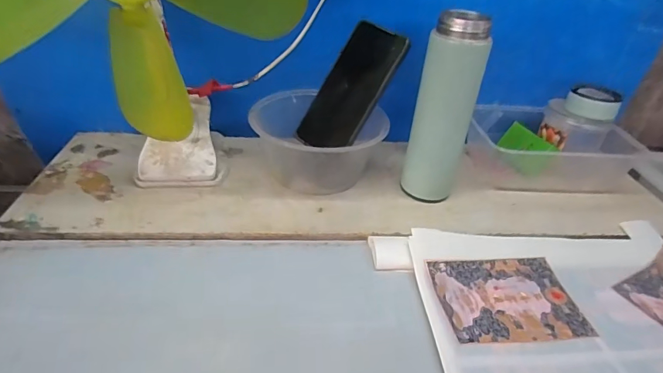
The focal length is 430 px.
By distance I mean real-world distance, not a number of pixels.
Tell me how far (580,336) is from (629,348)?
40mm

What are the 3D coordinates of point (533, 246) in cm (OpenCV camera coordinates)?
(22.5, 6.7, 47.8)

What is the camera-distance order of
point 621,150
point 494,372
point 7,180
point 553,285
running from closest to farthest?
point 494,372
point 553,285
point 621,150
point 7,180

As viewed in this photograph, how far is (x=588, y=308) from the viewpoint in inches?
16.36

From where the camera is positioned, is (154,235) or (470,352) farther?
(154,235)

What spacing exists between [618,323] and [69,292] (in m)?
0.500

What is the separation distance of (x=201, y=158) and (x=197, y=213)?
3.03 inches

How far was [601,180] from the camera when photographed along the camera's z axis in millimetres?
603

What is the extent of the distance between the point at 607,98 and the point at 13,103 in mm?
792

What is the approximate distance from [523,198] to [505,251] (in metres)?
0.117

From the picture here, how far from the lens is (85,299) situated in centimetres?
37.5

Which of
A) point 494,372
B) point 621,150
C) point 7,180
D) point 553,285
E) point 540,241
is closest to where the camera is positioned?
point 494,372

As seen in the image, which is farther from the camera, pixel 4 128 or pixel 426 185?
pixel 4 128

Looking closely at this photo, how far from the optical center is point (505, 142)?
62.6cm

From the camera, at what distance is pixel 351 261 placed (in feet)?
1.468

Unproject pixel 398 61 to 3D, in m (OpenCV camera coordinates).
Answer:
(0.075, -0.140, 0.482)

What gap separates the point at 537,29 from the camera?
588 millimetres

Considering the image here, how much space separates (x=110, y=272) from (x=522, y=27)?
584 mm

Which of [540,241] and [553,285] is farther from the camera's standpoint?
[540,241]

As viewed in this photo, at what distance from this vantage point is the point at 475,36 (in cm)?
44.0

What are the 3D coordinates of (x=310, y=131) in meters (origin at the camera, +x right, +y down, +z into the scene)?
(-0.026, -0.068, 0.530)

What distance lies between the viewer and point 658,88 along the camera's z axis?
671 millimetres

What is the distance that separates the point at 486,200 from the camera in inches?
21.38
